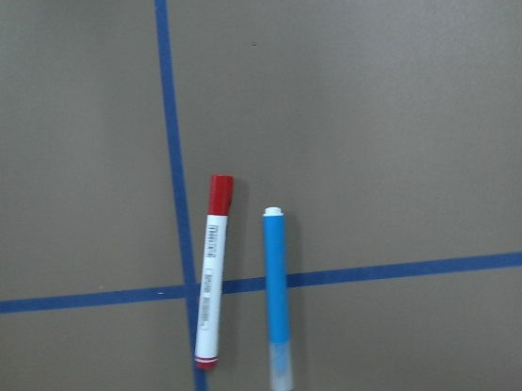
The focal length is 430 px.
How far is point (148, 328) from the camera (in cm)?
34.1
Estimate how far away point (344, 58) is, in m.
0.337
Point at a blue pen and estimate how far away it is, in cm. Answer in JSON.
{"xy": [281, 375], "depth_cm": 31.6}
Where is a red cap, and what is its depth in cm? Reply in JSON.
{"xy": [220, 191], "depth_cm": 33.0}
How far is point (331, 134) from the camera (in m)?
0.334
